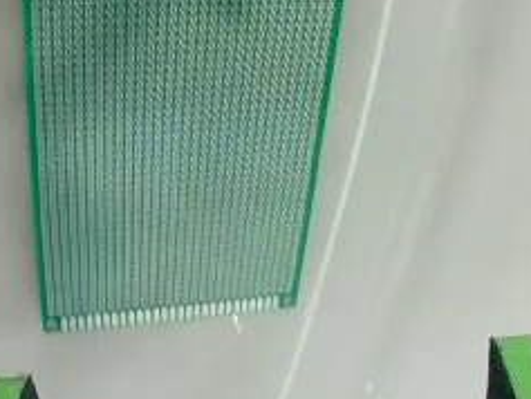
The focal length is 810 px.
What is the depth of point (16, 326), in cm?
24.2
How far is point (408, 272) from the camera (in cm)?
26.2
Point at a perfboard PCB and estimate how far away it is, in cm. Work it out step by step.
Location: (187, 133)
Edges: (30, 133), (323, 133)
Span in the image = 323 - 30 = 293 px
Real span ~ 8.1 cm
Distance = focal length * real span / span in the image = 810 * 8.1 / 293 = 22.4 cm
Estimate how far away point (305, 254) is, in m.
0.250
